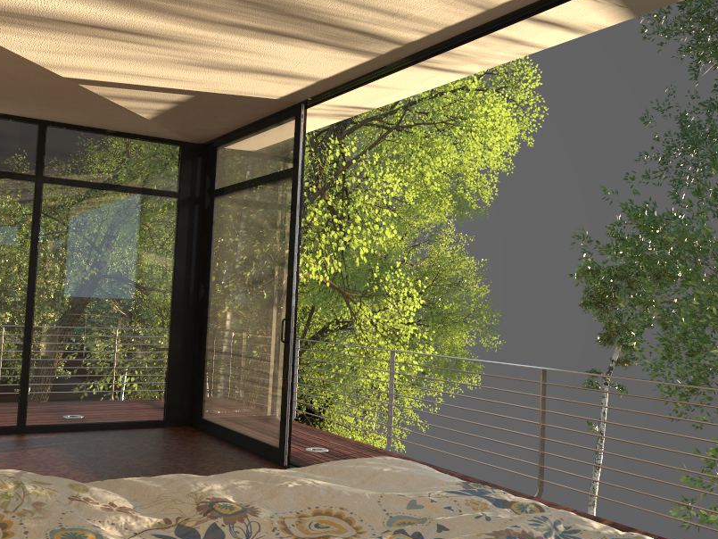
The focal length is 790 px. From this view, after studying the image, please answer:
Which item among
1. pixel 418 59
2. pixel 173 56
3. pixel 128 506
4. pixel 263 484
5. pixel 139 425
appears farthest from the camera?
pixel 139 425

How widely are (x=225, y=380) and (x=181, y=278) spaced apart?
112 cm

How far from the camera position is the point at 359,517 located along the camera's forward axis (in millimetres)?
1917

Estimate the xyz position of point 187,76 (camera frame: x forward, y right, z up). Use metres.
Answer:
(4.39, -0.95, 1.08)

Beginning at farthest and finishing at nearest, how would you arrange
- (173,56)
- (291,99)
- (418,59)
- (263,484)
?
(291,99) → (418,59) → (173,56) → (263,484)

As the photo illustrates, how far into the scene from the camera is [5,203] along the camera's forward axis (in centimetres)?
621

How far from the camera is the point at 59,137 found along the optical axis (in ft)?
21.1

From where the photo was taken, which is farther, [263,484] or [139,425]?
[139,425]

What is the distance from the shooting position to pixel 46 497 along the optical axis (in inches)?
66.3

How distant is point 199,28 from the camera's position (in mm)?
3474

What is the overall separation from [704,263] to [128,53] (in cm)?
856

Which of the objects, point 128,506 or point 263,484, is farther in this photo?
point 263,484

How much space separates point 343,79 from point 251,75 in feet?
2.03

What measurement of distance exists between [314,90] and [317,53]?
992 mm

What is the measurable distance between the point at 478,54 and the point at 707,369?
291 inches

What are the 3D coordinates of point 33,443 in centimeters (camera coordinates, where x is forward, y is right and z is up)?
(583, -238, -127)

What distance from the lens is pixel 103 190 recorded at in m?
6.60

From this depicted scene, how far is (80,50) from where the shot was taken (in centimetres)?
368

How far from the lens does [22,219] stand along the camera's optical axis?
6.27m

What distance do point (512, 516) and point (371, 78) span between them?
11.1 ft

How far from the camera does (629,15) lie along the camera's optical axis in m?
3.93

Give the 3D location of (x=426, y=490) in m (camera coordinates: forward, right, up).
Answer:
(2.21, 0.19, -0.62)

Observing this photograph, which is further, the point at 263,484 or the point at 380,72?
the point at 380,72
